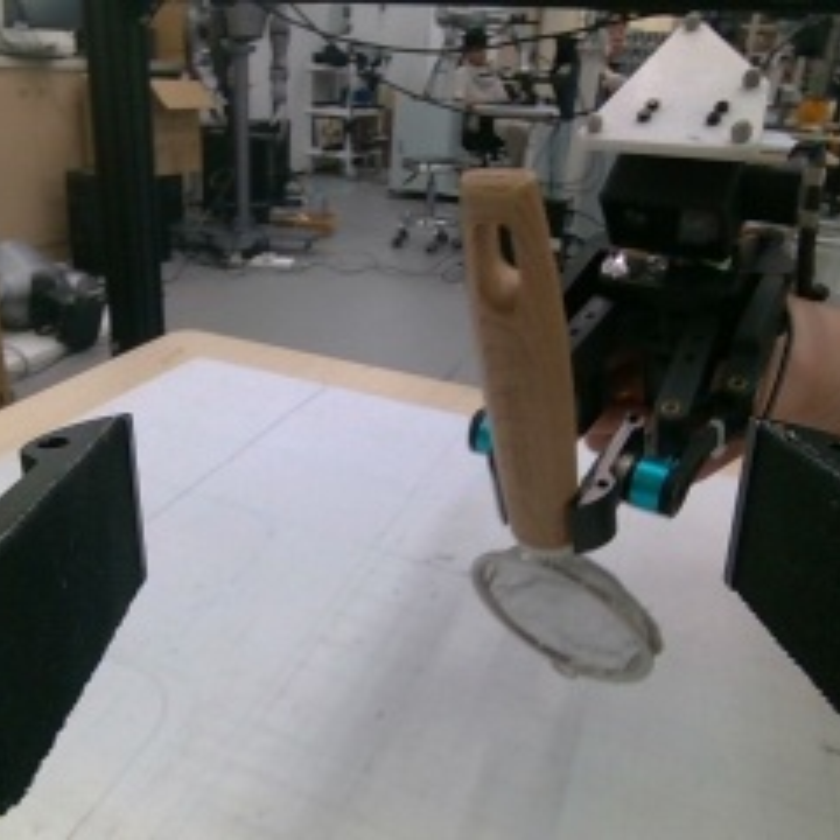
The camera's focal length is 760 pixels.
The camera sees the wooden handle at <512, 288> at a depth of 16.9 cm.
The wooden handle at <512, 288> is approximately 2.0 cm in width.
